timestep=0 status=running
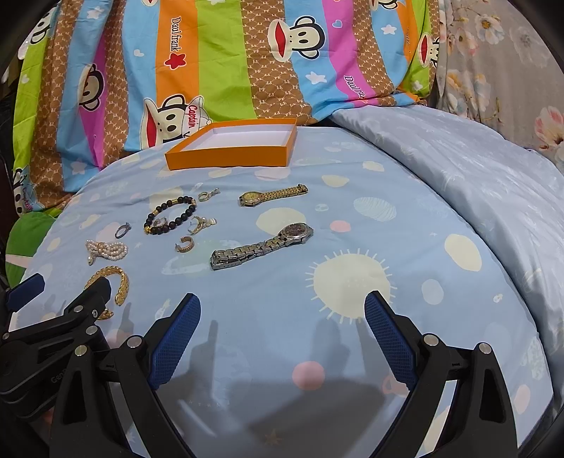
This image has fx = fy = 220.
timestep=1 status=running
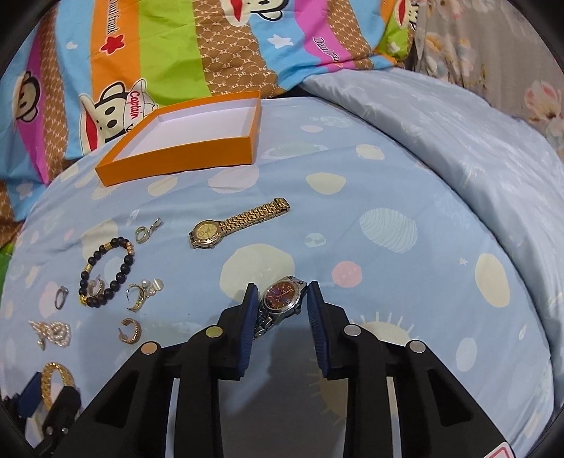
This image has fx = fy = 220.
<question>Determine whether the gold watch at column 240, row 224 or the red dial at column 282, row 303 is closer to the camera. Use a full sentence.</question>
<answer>The nearer to the camera, of the gold watch at column 240, row 224 and the red dial at column 282, row 303, is the red dial.</answer>
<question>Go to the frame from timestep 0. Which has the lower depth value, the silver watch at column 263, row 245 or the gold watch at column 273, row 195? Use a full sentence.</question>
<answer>Comparing the silver watch at column 263, row 245 with the gold watch at column 273, row 195, the nearer to the camera is the silver watch.</answer>
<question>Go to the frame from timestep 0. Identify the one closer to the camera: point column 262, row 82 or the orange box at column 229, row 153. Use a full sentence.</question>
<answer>The nearer to the camera, of point column 262, row 82 and the orange box at column 229, row 153, is the orange box at column 229, row 153.</answer>
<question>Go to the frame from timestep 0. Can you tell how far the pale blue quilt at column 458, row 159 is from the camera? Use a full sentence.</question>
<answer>The distance between the lens and the pale blue quilt at column 458, row 159 is 28.8cm.</answer>
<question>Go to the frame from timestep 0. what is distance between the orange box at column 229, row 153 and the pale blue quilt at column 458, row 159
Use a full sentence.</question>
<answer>The pale blue quilt at column 458, row 159 lies at a distance from the orange box at column 229, row 153 of about 40.6cm.</answer>
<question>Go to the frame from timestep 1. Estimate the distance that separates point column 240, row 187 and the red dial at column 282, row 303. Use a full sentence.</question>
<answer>A straight line from point column 240, row 187 to the red dial at column 282, row 303 would be 11.2cm long.</answer>
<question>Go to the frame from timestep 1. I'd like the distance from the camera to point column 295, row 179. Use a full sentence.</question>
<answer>The depth of point column 295, row 179 is 19.4cm.</answer>
